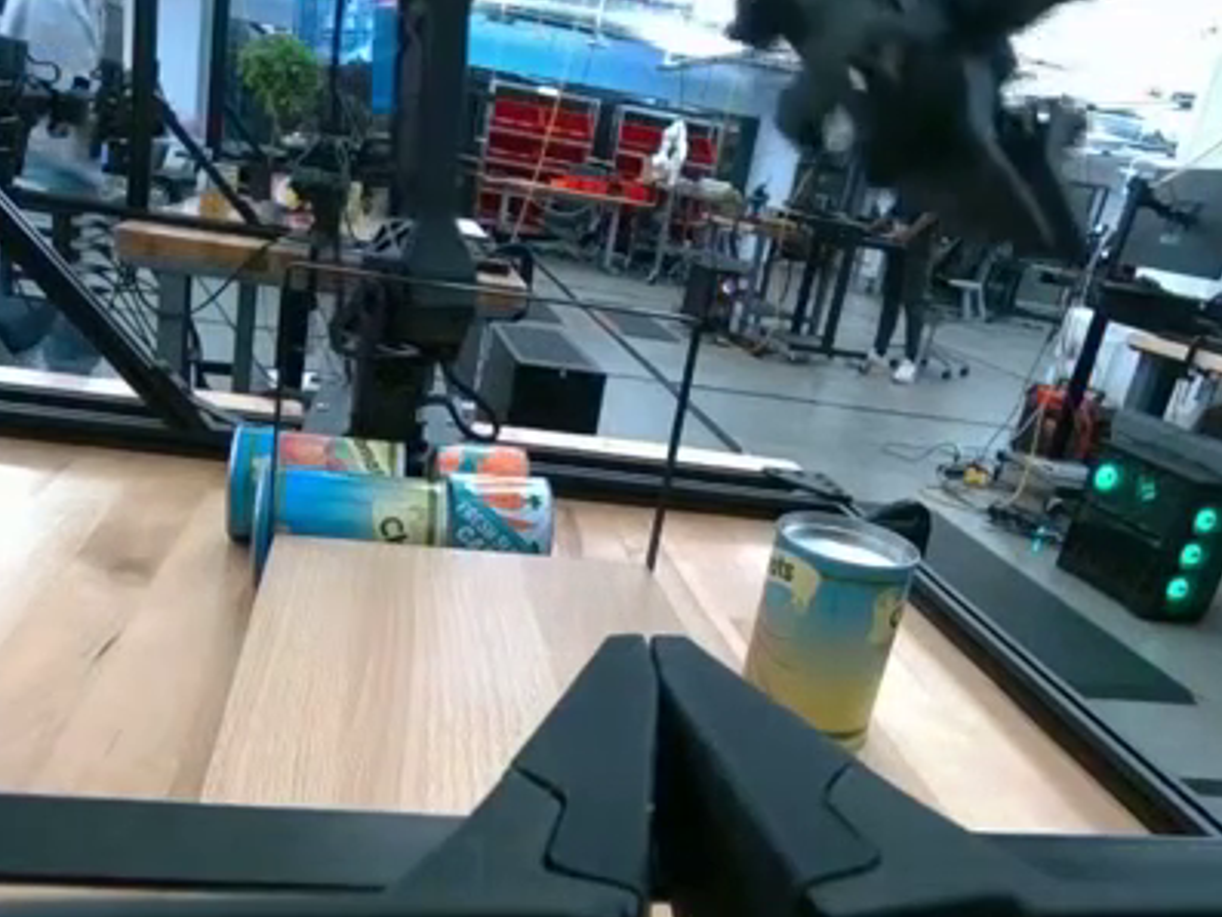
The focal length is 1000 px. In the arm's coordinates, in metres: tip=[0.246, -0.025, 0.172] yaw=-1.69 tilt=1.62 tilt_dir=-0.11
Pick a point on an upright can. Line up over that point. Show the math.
Upright can: pixel (835, 620)
Going straight down, the gripper lands: below the picture
Offset right in the picture ≈ 0.132 m
Offset up in the picture ≈ 0.324 m
Picture right, in the arm's axes = (cos(yaw), sin(yaw)) = (cos(-1.69), sin(-1.69)) = (-0.119, -0.993)
Picture up, in the arm's axes = (-sin(yaw), cos(yaw)) = (0.993, -0.119)
Move = offset right × picture right + offset up × picture up = 0.132 × (-0.119, -0.993) + 0.324 × (0.993, -0.119) = (0.306, -0.170) m
Goal = tip + move = (0.246, -0.025) + (0.306, -0.170) = (0.552, -0.195) m
Distance to move = √(0.306² + (-0.170)²) = 0.350 m
Already lined up (within 0.02 m)? 0.350 ≥ 0.02, so no
